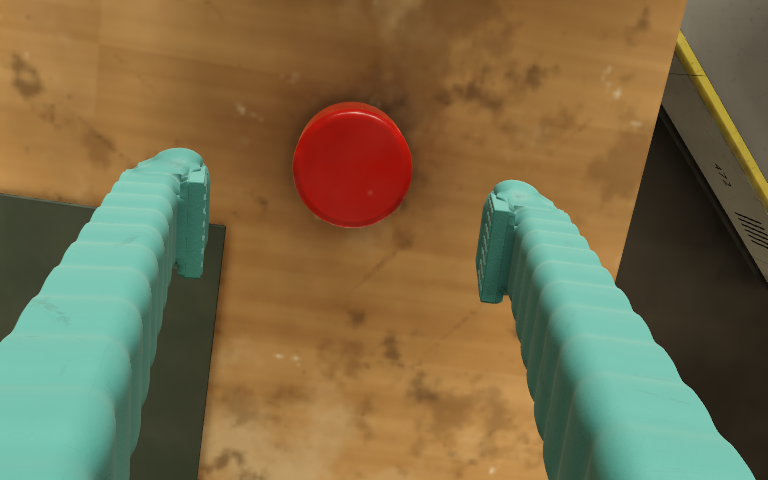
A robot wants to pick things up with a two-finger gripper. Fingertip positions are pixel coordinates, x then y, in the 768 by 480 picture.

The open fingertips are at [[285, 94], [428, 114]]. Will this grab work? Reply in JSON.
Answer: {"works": false, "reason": "slips"}

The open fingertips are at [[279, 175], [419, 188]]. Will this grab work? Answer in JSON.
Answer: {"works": true}

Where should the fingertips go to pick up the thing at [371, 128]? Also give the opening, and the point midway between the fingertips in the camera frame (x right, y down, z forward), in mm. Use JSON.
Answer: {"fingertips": [[277, 167], [424, 155]], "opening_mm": 84, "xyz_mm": [-18, -45, 406]}

